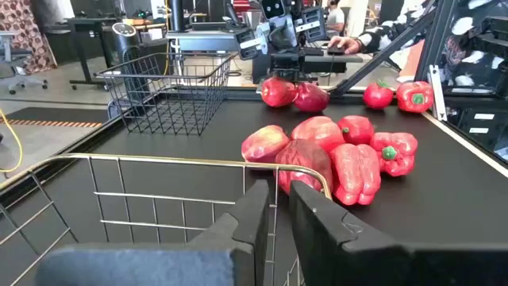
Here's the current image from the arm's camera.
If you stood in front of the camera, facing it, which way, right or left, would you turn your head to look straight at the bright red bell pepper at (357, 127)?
Left.
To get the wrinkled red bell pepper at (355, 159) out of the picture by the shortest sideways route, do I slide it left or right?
Right.
